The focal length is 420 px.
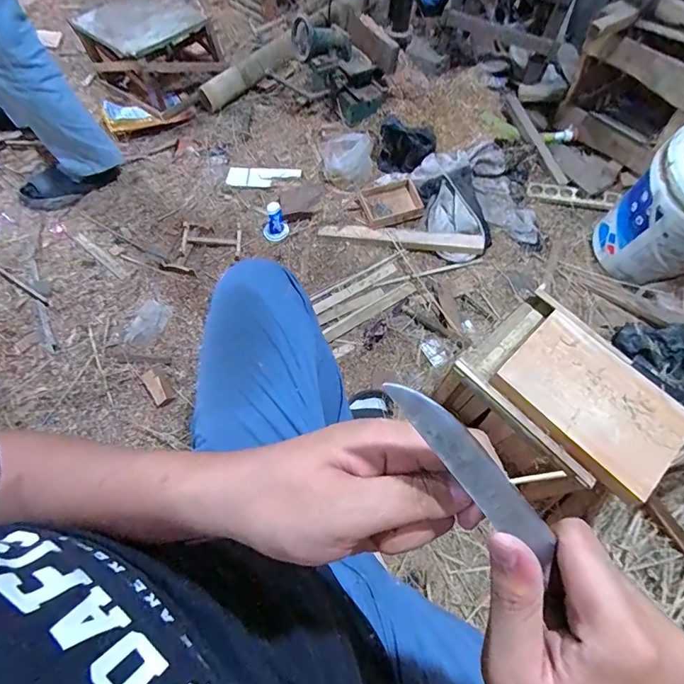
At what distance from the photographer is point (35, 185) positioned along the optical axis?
1205 millimetres

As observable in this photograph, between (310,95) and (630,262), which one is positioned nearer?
(630,262)

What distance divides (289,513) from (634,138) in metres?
1.679

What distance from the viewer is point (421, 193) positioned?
123.0 cm

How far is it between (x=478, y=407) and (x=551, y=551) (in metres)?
0.684

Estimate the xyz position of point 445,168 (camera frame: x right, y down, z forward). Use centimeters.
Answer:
(29.3, -48.9, 119.4)

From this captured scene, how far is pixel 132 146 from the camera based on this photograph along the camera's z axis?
135.2 centimetres

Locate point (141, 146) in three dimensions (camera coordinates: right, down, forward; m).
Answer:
(-0.644, -0.628, 1.360)

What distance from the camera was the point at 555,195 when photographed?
1318mm

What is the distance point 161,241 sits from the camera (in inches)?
46.15

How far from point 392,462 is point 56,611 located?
0.517 ft

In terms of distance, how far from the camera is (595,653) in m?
0.174

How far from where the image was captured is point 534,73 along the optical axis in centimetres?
157.6

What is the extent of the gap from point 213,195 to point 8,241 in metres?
0.542

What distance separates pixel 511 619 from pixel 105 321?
3.520 feet

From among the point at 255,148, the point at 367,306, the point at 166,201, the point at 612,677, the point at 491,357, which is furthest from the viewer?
the point at 255,148

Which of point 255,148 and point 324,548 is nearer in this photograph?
point 324,548

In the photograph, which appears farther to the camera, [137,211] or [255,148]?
[255,148]

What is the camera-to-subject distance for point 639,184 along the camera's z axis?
1.044m

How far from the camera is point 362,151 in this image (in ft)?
4.127

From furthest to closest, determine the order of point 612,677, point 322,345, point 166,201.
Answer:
point 166,201 > point 322,345 > point 612,677

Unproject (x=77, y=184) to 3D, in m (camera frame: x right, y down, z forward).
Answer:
(-0.776, -0.462, 1.245)

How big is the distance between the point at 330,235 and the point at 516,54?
1069mm
